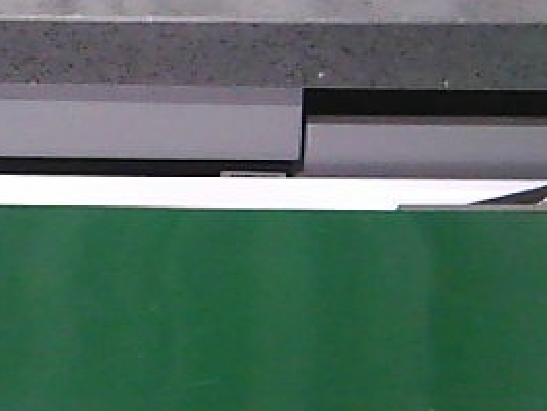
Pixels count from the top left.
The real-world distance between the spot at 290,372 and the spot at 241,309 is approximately 3.9 cm.
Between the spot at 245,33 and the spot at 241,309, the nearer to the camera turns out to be the spot at 241,309.
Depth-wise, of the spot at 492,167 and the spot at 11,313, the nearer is the spot at 11,313.
